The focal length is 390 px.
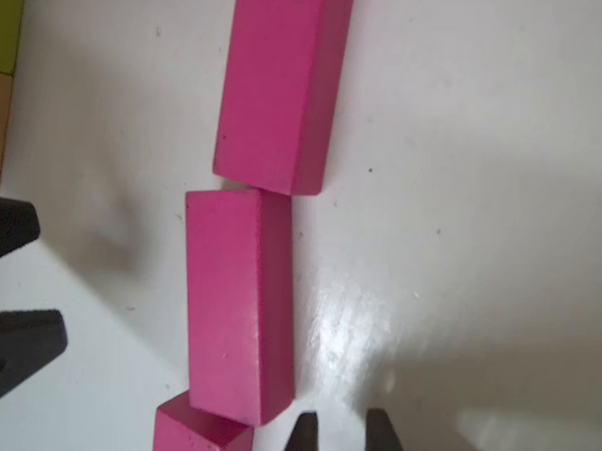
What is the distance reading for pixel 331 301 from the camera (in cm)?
11.3

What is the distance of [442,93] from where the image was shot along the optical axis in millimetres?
91

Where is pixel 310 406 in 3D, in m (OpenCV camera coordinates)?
(0.004, 0.051, 0.120)

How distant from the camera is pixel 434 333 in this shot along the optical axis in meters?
0.10

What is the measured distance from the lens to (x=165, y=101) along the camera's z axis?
0.14 meters

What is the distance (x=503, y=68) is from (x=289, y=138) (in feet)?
0.17

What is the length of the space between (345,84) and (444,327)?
2.57 inches

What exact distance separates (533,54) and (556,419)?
77mm

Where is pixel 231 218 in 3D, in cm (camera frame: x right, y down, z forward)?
(-1.8, -0.2, 10.9)

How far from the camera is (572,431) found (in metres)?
0.09

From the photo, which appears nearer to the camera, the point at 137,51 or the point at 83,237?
the point at 137,51

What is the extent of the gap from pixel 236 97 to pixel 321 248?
0.04 meters

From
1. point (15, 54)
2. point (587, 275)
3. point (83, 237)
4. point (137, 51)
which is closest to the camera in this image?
point (587, 275)

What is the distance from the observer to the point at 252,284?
10.7 cm

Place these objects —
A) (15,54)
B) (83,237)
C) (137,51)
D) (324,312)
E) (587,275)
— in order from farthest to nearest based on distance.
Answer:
(15,54)
(83,237)
(137,51)
(324,312)
(587,275)

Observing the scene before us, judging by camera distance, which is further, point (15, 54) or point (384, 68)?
point (15, 54)

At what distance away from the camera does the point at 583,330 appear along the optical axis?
0.267ft

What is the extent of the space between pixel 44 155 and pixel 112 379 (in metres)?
0.10

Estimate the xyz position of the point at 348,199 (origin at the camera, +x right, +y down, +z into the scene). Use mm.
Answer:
(14, -7, 107)

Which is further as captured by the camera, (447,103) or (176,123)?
(176,123)

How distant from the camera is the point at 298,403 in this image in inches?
4.82

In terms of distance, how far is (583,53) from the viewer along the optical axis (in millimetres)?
76

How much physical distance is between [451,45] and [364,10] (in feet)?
0.08
